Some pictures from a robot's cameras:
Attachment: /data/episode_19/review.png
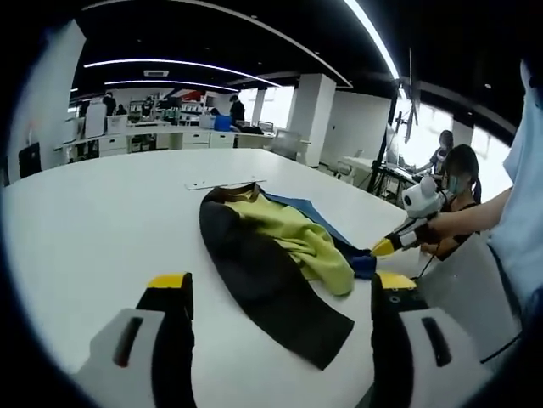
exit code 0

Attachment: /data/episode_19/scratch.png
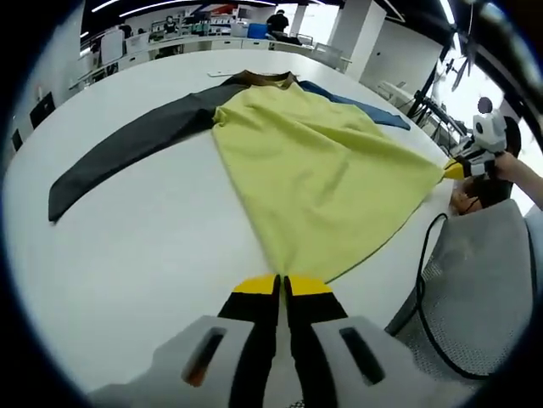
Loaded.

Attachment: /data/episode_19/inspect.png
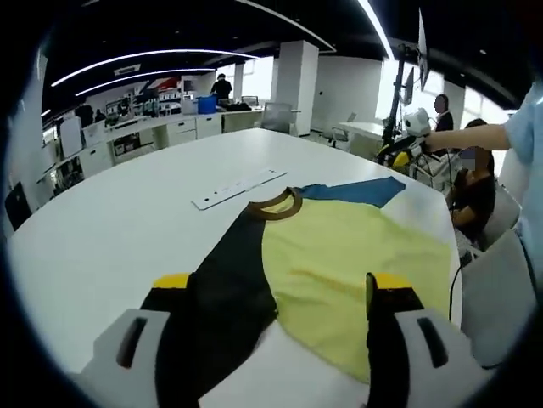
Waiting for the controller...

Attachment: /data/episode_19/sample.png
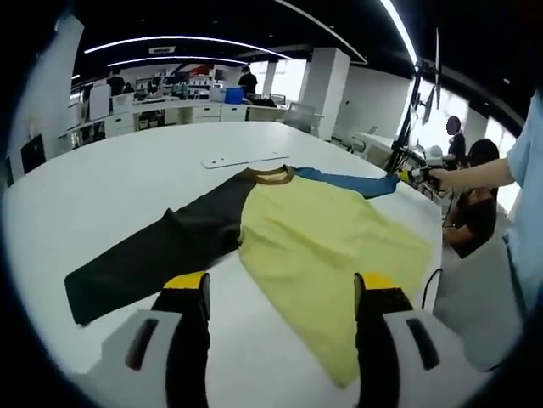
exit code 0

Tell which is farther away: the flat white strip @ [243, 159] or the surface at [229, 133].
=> the surface at [229, 133]
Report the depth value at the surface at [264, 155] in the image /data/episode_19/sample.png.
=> 0.57 metres
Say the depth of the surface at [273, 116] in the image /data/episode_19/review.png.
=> 5.61 metres
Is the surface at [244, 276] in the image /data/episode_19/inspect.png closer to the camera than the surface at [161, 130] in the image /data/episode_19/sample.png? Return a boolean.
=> true
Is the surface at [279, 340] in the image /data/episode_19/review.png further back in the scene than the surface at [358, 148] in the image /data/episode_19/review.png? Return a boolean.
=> false
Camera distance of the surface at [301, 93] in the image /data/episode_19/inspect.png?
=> 3.82 metres
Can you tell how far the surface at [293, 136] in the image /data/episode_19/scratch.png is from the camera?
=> 0.23 metres
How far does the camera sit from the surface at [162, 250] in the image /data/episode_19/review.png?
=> 0.24 metres
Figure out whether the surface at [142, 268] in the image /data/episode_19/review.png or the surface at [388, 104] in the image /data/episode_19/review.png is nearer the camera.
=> the surface at [142, 268] in the image /data/episode_19/review.png
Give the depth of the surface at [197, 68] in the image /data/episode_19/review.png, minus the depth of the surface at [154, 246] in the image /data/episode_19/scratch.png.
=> 4.14 metres
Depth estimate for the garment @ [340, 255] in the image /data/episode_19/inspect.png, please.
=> 0.28 metres
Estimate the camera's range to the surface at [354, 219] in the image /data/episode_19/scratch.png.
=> 0.18 metres
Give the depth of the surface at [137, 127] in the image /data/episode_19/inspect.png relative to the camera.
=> 1.69 metres
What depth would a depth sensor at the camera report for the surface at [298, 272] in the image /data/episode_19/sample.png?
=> 0.22 metres
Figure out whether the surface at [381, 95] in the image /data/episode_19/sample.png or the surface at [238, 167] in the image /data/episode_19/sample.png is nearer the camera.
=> the surface at [238, 167] in the image /data/episode_19/sample.png
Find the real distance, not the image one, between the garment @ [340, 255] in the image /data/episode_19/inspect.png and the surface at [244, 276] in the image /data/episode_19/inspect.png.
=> 0.16 metres
